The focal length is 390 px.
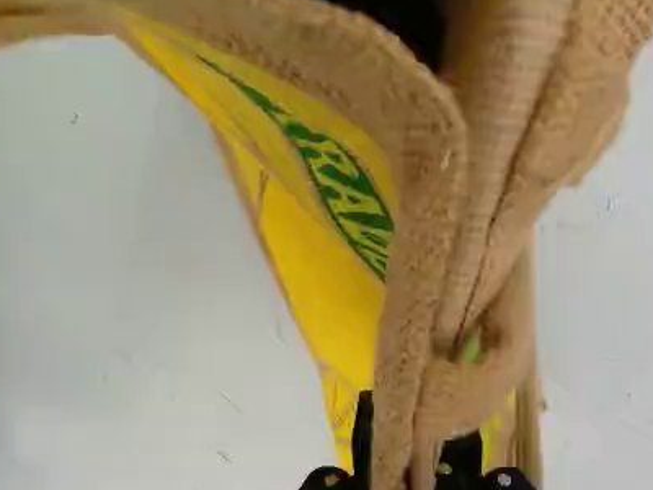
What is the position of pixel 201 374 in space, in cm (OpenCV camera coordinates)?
(-12.9, 13.8, 43.2)

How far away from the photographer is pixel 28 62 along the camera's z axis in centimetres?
38.8

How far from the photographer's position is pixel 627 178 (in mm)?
320

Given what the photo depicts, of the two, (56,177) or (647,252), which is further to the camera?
(56,177)

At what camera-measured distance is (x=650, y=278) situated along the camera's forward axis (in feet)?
1.089

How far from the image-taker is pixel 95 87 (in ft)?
1.258

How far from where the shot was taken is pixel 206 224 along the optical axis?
394 mm

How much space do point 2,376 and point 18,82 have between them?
293 mm

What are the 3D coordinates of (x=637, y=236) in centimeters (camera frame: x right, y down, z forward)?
(29.5, -1.3, 32.7)

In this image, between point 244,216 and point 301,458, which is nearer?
point 244,216

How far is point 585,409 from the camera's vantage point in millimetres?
371

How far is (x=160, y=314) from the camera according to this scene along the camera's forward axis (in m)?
0.422

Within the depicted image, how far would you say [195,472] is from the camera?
1.524 feet

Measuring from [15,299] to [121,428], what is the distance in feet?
0.542

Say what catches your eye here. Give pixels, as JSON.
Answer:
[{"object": "bag", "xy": [523, 53]}]

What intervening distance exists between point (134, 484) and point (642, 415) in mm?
606

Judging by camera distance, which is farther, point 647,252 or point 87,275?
point 87,275

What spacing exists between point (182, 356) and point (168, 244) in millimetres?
117
